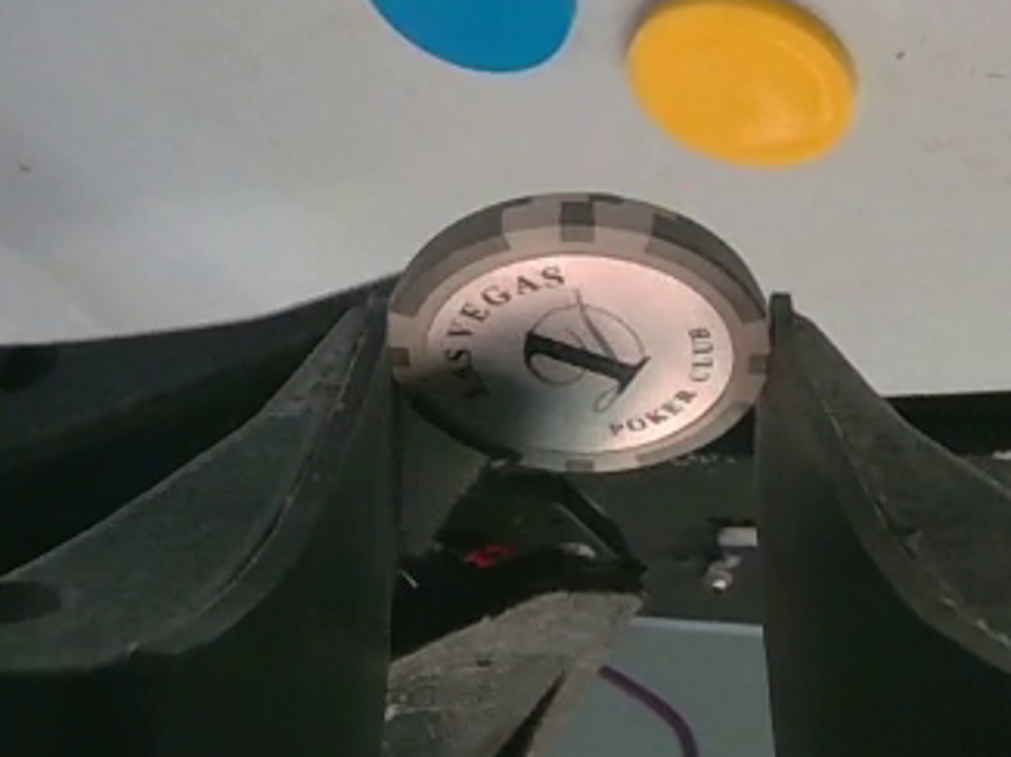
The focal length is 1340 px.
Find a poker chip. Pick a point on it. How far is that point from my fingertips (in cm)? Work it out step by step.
Where the fingertips would meet: pixel (585, 336), depth ≈ 14.9 cm
Poker chip: pixel (575, 305), depth ≈ 13.2 cm
Forward = object depth - fingertip depth = 13.2 - 14.9 = -1.7 cm
Right of the fingertips ≈ -0.1 cm
Down from the fingertips ≈ -0.5 cm
Total distance = √(forward² + right² + down²) = √((-1.7)² + (-0.1)² + (-0.5)²) = 1.8 cm
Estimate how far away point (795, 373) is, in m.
0.120
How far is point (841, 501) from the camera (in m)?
0.091
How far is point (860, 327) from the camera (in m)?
0.357
